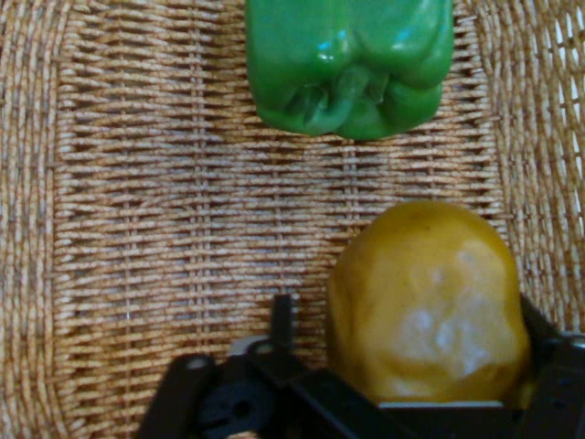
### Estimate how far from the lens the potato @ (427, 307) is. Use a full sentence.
The potato @ (427, 307) is at a depth of 15.9 centimetres.

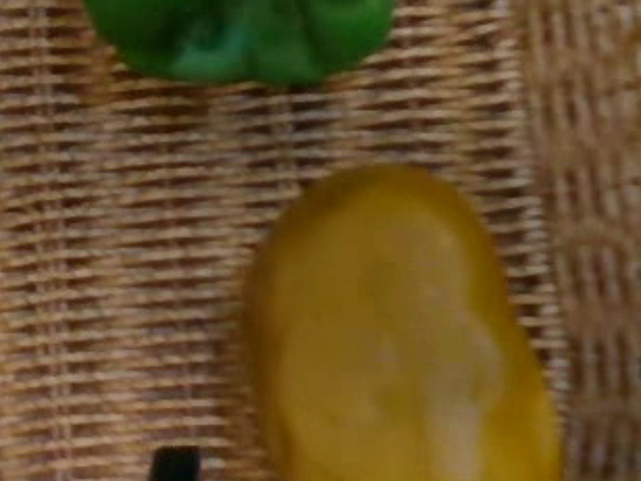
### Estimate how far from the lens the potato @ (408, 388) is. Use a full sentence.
The potato @ (408, 388) is at a depth of 24.3 centimetres.

